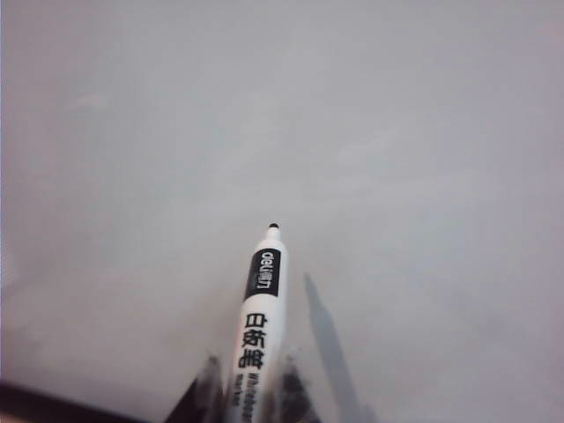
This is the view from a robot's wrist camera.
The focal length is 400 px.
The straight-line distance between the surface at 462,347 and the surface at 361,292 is 0.064 m.
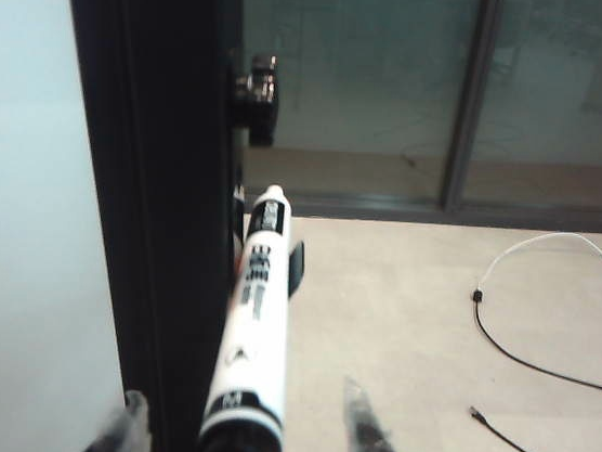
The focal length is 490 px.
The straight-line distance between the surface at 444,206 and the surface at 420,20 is 0.685 m.
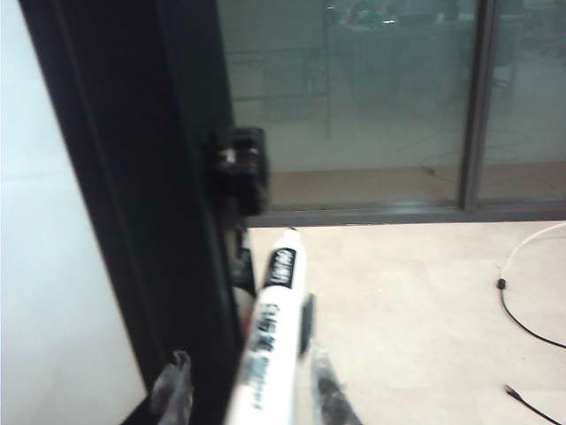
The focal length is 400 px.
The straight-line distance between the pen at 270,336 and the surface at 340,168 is 1.661 m.
